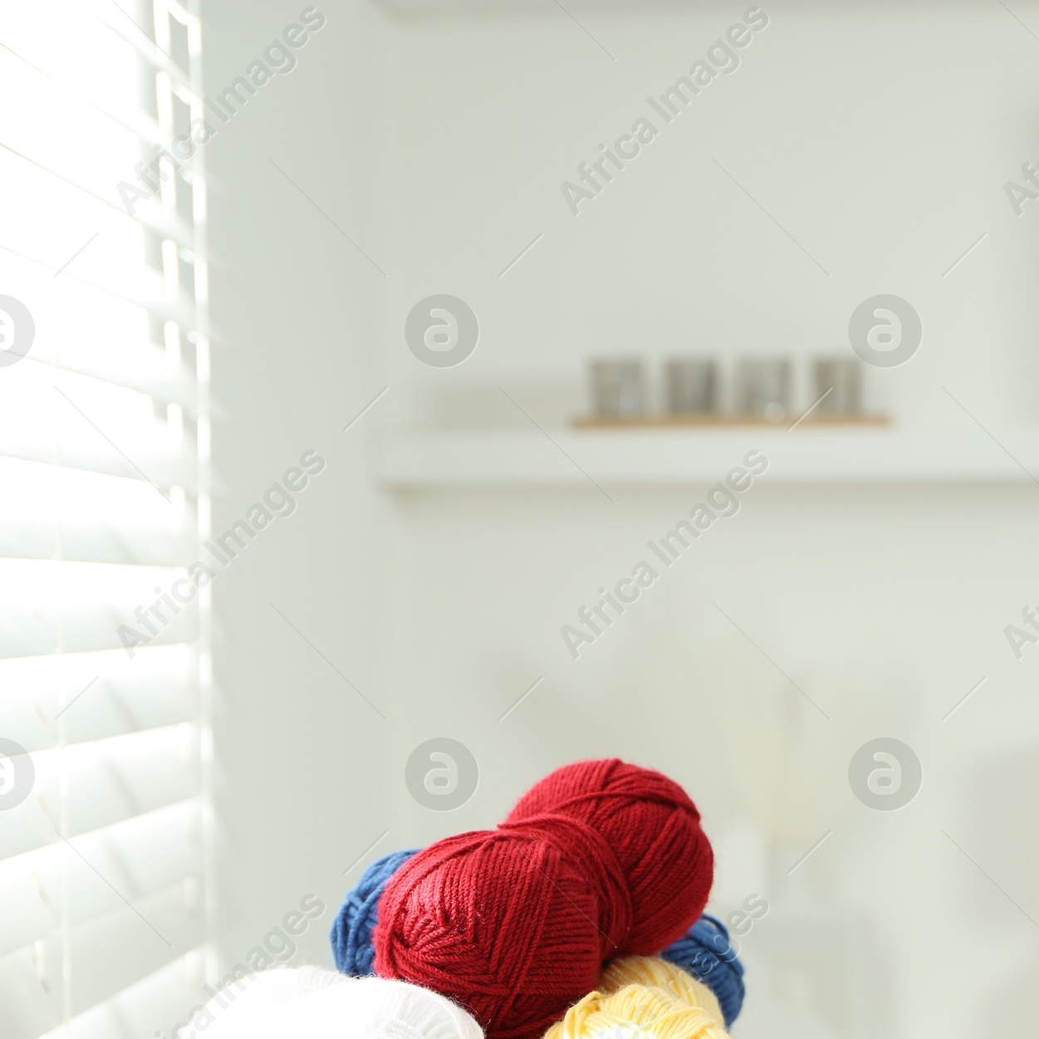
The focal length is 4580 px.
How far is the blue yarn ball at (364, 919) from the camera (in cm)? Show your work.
Opposite edges: (395, 851), (348, 975)
Real size ≈ 5.8 cm
Apparent size = sqrt((395 - 348)^2 + (975 - 851)^2) = 133 px
Distance = focal length * real size / apparent size = 4580 * 5.8 / 133 = 199.7 cm
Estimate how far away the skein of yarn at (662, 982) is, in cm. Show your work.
Opposite edges: (600, 974), (721, 1010)
Real size ≈ 5.6 cm
Apparent size = sqrt((721 - 600)^2 + (1010 - 974)^2) = 126 px
Distance = focal length * real size / apparent size = 4580 * 5.6 / 126 = 203.6 cm
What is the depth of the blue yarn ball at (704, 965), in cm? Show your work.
Opposite edges: (670, 944), (738, 1016)
Real size ≈ 4.5 cm
Apparent size = sqrt((738 - 670)^2 + (1016 - 944)^2) = 99 px
Distance = focal length * real size / apparent size = 4580 * 4.5 / 99 = 208.2 cm
